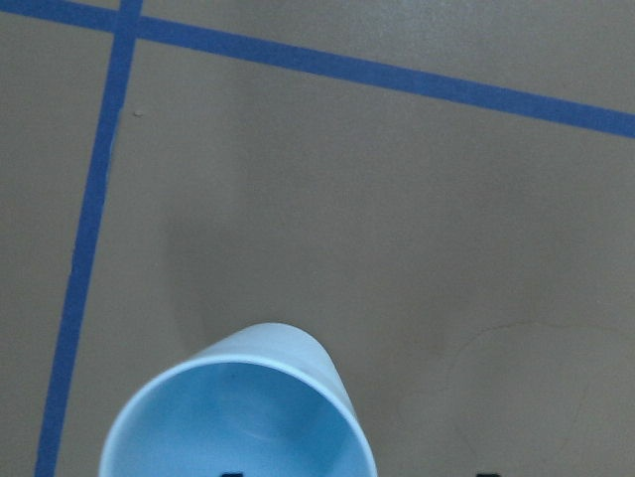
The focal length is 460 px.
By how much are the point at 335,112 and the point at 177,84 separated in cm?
7.3

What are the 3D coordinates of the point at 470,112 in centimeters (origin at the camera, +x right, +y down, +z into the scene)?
(6.8, -5.5, 20.4)

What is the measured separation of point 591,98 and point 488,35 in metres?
0.054

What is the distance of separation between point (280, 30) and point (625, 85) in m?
0.155

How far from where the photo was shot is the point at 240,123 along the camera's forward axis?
207 mm

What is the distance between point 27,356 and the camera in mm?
216

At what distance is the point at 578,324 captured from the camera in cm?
20.7

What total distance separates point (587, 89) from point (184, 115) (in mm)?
181

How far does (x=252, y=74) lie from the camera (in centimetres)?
20.6

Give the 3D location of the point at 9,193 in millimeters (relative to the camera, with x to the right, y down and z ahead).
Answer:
(-143, -20, 212)

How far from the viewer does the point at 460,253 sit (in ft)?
0.680

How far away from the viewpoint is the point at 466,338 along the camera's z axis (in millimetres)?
209

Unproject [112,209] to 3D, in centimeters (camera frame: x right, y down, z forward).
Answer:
(-9.5, -1.3, 21.1)

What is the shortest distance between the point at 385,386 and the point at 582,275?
102 mm

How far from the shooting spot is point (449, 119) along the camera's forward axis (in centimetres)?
20.4

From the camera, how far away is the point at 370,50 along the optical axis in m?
0.204

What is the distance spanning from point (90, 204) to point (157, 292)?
51 millimetres

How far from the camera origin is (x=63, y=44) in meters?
0.208
